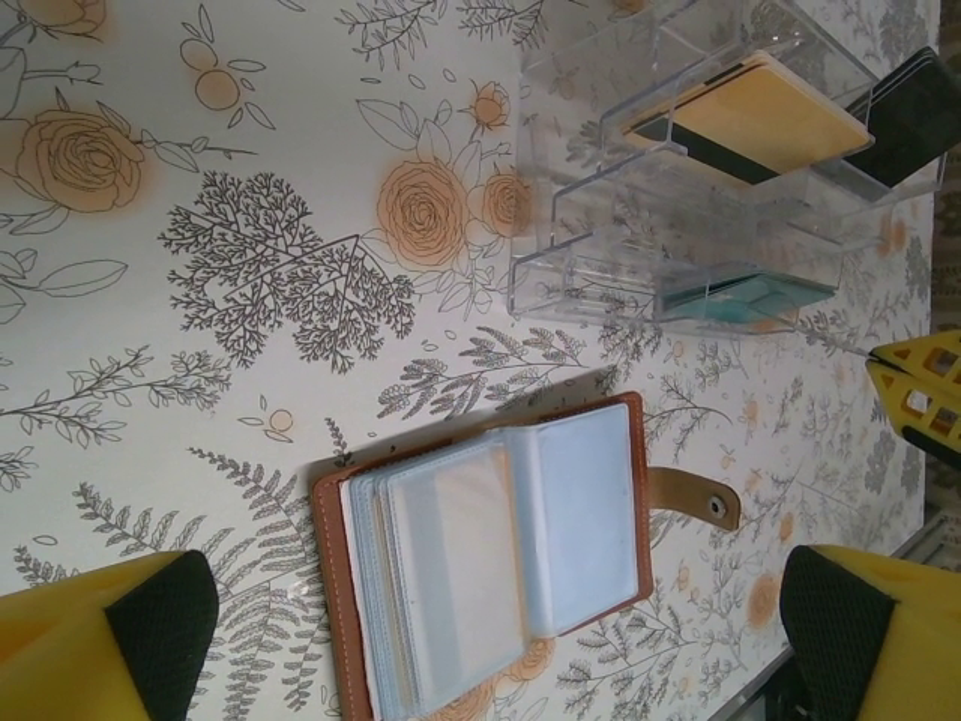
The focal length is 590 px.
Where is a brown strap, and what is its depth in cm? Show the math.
Location: (694, 499)
Endpoints: (688, 516), (700, 477)
Span in pixels = sqrt((700 - 688)**2 + (516 - 477)**2) = 41 px
True span ~ 2.0 cm
Distance from the camera = focal length * true span / span in pixels = 590 * 2.0 / 41 = 28.8 cm
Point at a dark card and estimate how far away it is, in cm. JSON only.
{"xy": [919, 108], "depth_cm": 24.3}
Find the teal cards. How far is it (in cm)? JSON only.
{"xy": [744, 290], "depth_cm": 28.7}
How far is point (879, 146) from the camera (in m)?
0.257
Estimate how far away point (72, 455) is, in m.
0.156
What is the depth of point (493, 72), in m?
0.234
